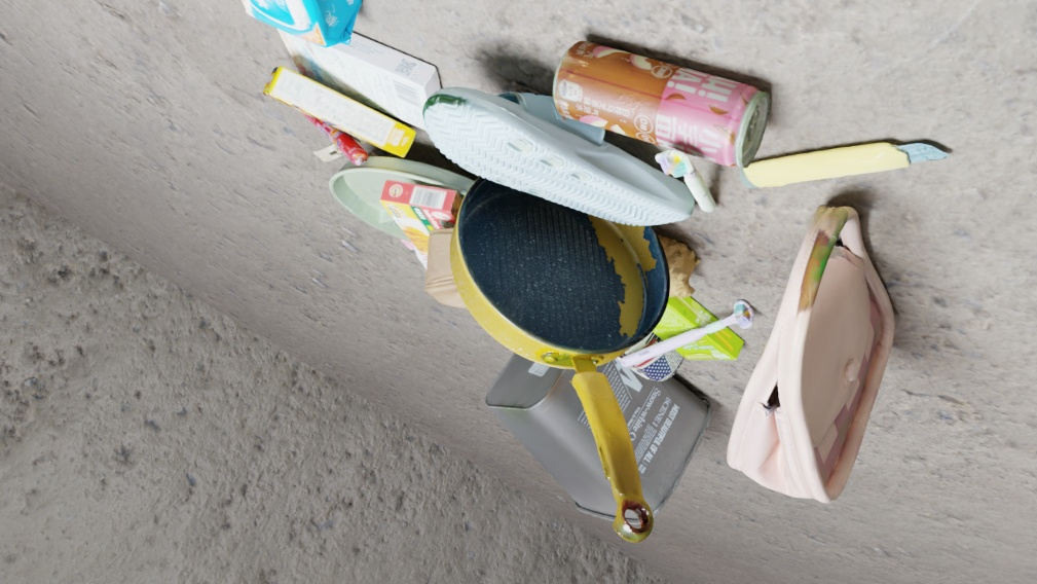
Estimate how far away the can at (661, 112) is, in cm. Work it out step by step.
Edges: (555, 72), (764, 134)
True size ≈ 15.4 cm
Apparent size = √((764 − 555)² + (134 − 72)²) = 218 px
Focal length ≈ 940 px
Depth = focal length × true size / apparent size = 940 × 15.4 / 218 = 66.4 cm
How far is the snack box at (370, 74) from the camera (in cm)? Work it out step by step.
Edges: (279, 31), (426, 101)
True size ≈ 15.2 cm
Apparent size = √((426 − 279)² + (101 − 31)²) = 163 px
Depth = focal length × true size / apparent size = 940 × 15.2 / 163 = 87.7 cm
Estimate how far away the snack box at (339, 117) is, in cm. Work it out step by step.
Edges: (271, 79), (412, 145)
True size ≈ 15.2 cm
Apparent size = √((412 − 271)² + (145 − 79)²) = 156 px
Depth = focal length × true size / apparent size = 940 × 15.2 / 156 = 91.6 cm
